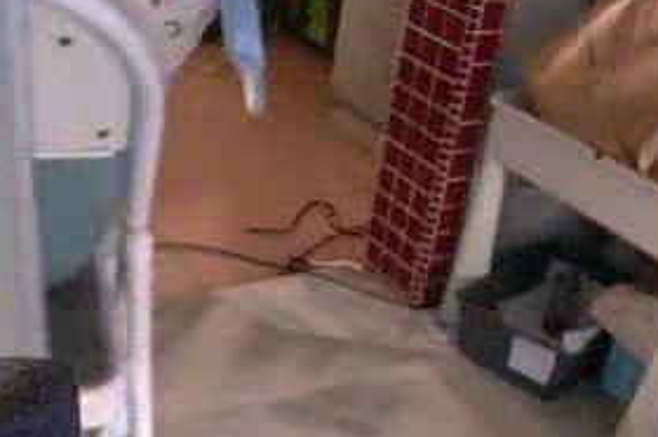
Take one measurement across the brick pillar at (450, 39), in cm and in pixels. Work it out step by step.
Real span ~ 15.7 cm
Edge pixels: (405, 31), (500, 48)
Span in pixels = sqrt((500 - 405)**2 + (48 - 31)**2) = 97 px
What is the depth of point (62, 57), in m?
0.647
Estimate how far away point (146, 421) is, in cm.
84.6
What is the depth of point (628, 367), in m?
1.422
